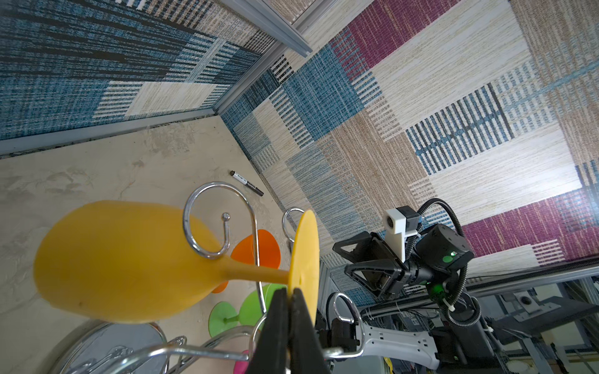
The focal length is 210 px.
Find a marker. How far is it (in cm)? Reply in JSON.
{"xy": [236, 175], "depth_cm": 68.5}
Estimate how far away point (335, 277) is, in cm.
94.2
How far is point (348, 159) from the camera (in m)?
0.732
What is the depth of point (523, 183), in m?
0.598
